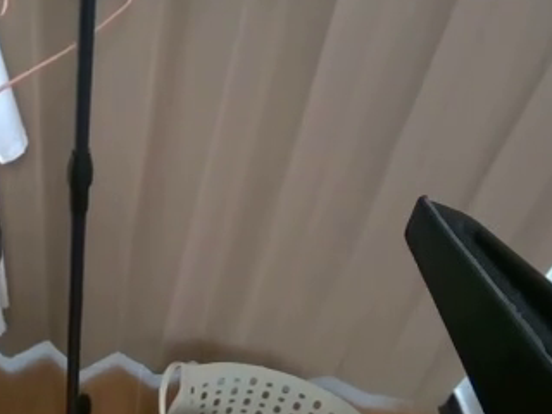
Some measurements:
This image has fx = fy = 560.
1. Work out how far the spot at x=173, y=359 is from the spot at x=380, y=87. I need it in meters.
0.840 m
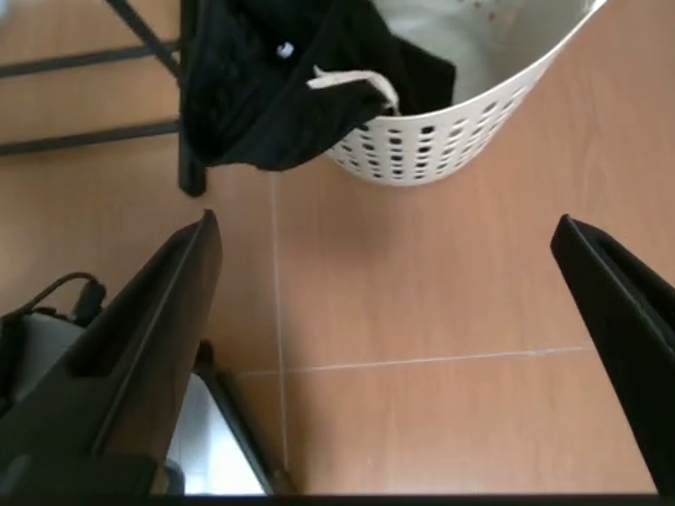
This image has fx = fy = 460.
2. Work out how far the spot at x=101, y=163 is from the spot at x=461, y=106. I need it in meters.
0.690 m
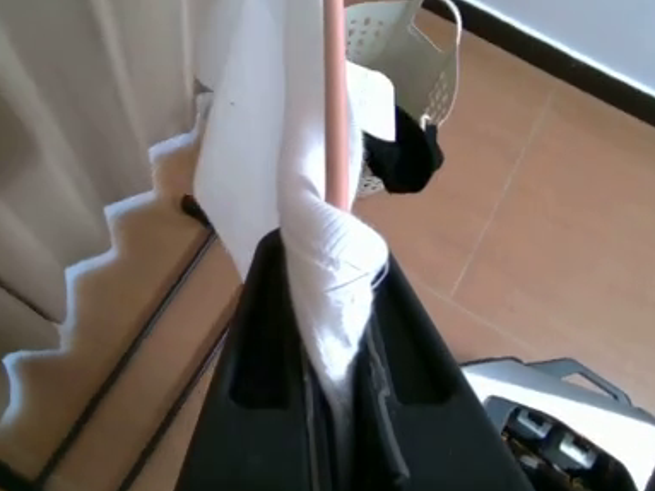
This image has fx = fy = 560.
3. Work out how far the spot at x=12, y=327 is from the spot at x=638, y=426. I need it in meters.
1.255 m
